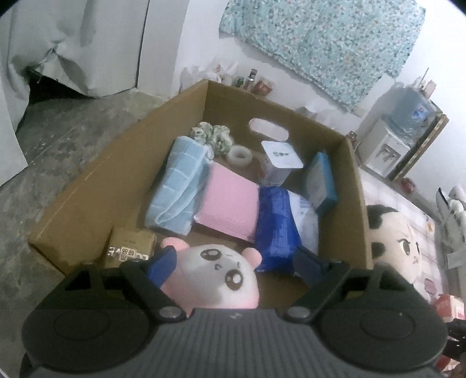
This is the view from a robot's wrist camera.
Question: Would the cardboard box at (112, 193) be cut away before the middle if you cropped the photo bit by bit from its left side?
A. yes B. no
Answer: A

Question: If this photo were rotated 90 degrees clockwise, would the cardboard box at (112, 193) end up nearer the bottom or top?
A. top B. bottom
Answer: A

